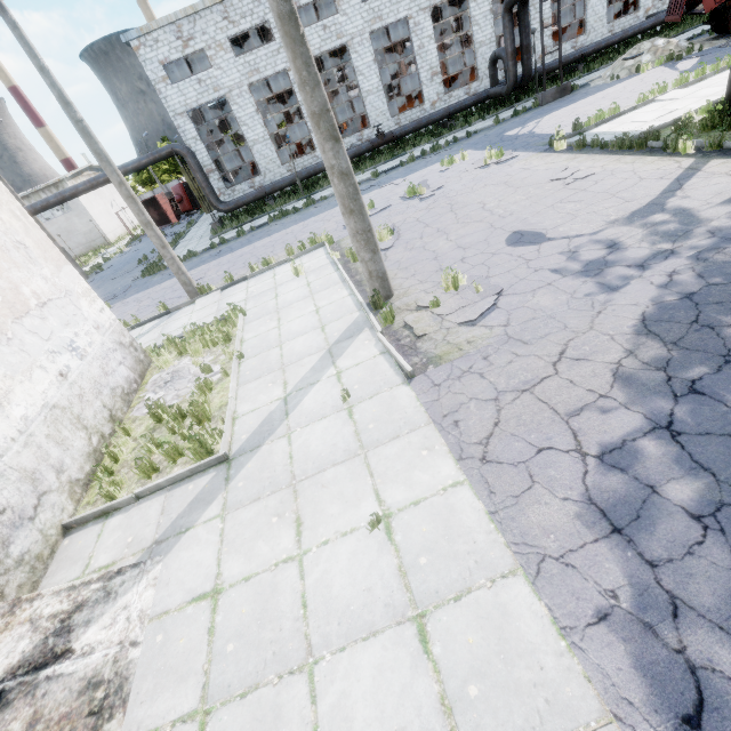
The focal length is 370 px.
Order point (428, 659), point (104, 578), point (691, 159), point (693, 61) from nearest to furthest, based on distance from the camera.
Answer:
point (428, 659) < point (104, 578) < point (691, 159) < point (693, 61)

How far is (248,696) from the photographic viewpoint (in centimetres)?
311

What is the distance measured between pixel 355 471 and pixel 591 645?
2.73 meters

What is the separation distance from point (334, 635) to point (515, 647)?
1.52 metres

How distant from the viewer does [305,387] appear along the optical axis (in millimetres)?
6461

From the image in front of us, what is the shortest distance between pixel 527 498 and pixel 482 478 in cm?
48

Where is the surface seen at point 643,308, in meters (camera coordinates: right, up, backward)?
(3.91, 0.80, -5.14)

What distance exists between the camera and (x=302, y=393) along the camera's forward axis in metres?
6.36

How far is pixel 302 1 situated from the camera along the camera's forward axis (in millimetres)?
23344

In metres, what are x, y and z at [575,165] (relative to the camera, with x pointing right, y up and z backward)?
(6.21, 5.94, -10.83)

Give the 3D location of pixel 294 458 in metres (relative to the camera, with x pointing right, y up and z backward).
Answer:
(-1.01, -1.32, -5.17)

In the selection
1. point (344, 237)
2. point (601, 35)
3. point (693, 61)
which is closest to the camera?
point (344, 237)

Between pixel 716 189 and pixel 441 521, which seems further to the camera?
pixel 716 189

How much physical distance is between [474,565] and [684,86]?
1886 centimetres

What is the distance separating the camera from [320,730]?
2.78 m

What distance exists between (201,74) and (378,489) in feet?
99.9

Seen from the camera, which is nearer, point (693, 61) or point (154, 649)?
point (154, 649)

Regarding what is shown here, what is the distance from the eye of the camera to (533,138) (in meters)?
15.1

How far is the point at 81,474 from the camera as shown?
628 centimetres

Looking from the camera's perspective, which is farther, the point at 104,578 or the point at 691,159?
the point at 691,159

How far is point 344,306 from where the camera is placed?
855 centimetres

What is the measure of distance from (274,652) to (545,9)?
39.3m

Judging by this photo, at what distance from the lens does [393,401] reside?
540 cm
